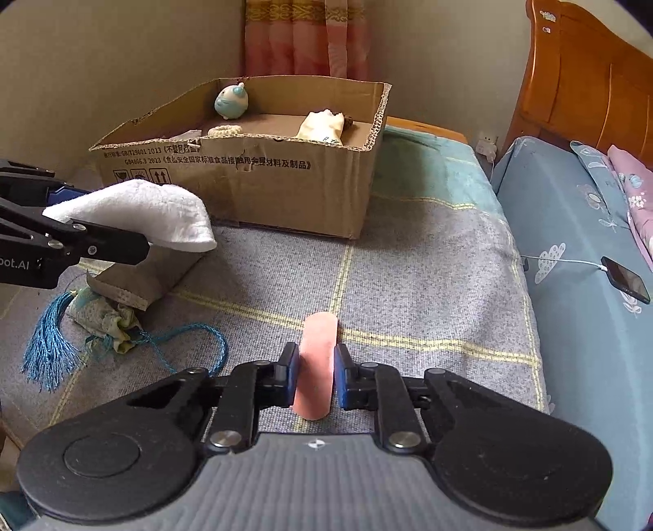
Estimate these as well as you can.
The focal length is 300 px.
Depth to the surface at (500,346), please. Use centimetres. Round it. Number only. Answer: 17
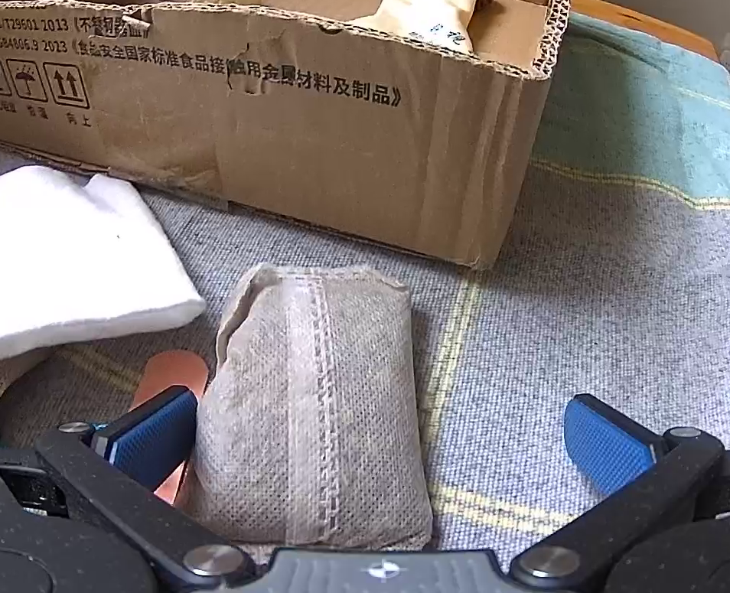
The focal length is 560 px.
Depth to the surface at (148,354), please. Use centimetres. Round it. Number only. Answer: 17
